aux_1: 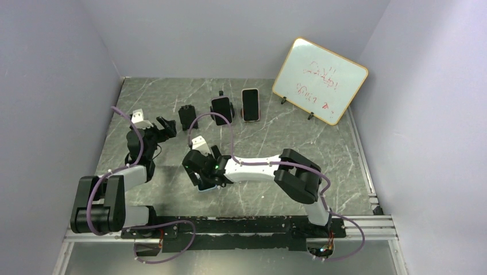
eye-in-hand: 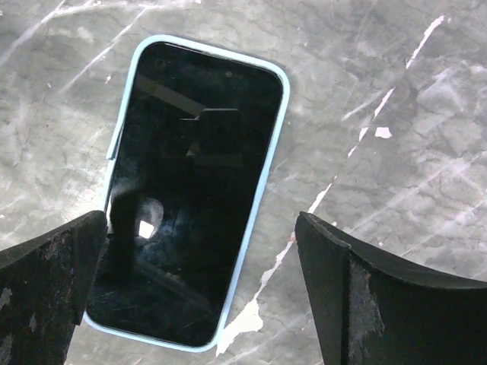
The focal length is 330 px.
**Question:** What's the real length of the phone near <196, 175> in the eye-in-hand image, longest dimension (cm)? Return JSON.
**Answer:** {"value_cm": 14.9}

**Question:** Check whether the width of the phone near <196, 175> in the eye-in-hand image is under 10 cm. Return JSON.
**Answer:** {"value": true}

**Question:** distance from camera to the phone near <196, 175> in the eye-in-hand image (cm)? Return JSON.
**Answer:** {"value_cm": 16.1}

